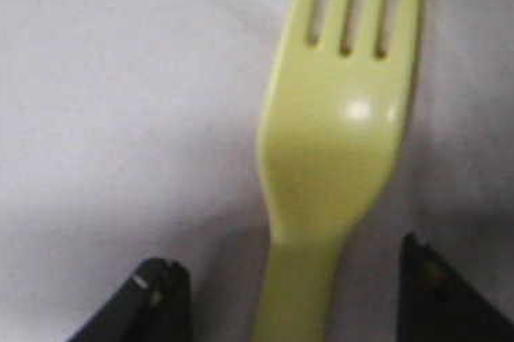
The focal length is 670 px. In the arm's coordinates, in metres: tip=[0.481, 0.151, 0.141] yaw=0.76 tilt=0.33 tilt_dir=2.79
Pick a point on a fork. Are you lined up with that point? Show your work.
Fork: pixel (322, 192)
Where the gripper would land: (297, 299)
Gap right in the picture ≈ 0.005 m
Gap up in the picture ≈ 0.019 m
Picture right, in the arm's axes = (cos(yaw), sin(yaw)) = (cos(0.76), sin(0.76)) = (0.725, 0.689)
Picture up, in the arm's axes = (-sin(yaw), cos(yaw)) = (-0.689, 0.725)
Move = gap right × picture right + gap up × picture up = 0.005 × (0.725, 0.689) + 0.019 × (-0.689, 0.725) = (-0.009, 0.017) m
Target = tip + move = (0.481, 0.151) + (-0.009, 0.017) = (0.472, 0.168) m
Distance to move = √((-0.009)² + 0.017²) = 0.019 m
Lined up (within 0.02 m)? 0.019 < 0.02, so yes
